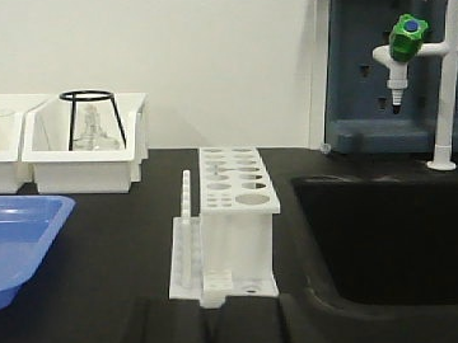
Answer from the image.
Teleop here, how wide is the green knob at (407, 34) so I can set the jaws?
(1) 0.9 in
(2) 1.5 in
=> 2
Tell me the distance from the camera to the green knob at (407, 34).
(1) 48.5 in
(2) 29.8 in
(3) 78.9 in
(4) 18.3 in
=> 2
Estimate the camera's range to the black sink basin.
(1) 38.0 in
(2) 65.9 in
(3) 21.9 in
=> 1
